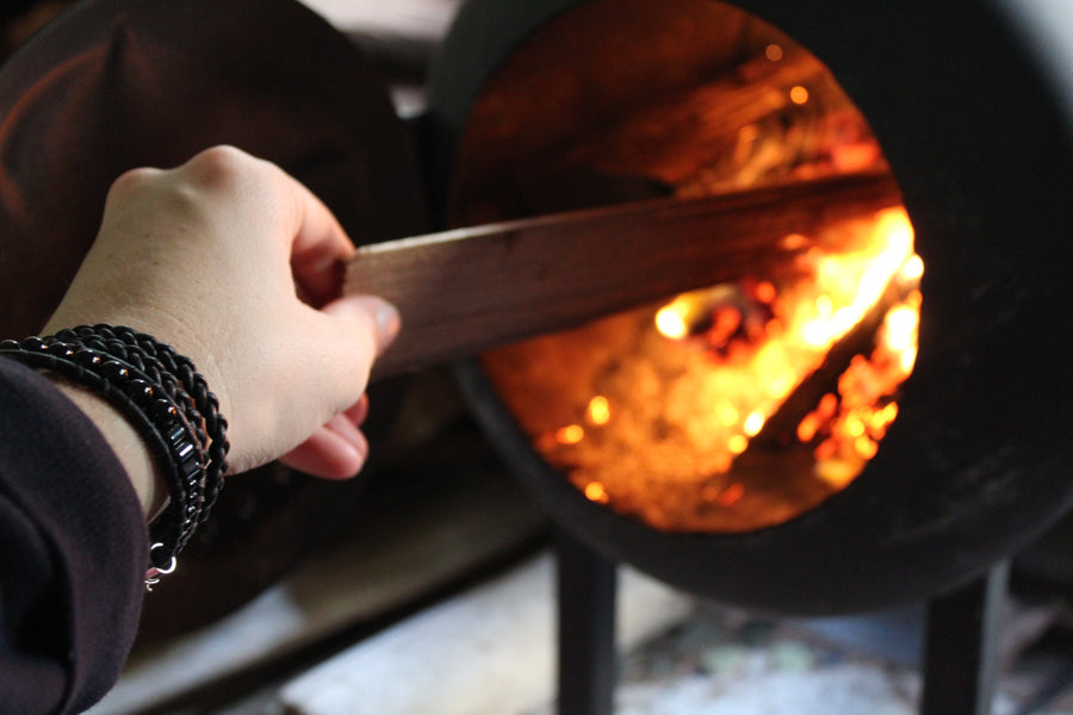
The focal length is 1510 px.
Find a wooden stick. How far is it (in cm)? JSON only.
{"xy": [588, 265], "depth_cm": 64.8}
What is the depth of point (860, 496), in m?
0.61
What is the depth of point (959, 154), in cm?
56.1
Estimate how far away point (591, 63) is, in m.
0.73
